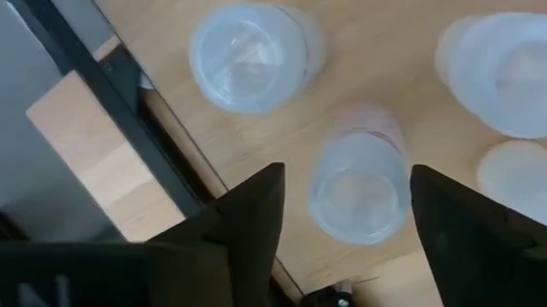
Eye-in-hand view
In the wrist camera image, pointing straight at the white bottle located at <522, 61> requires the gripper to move up.
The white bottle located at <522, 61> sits 8.7 cm from the camera.
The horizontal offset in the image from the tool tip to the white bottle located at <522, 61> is 4.3 cm to the right.
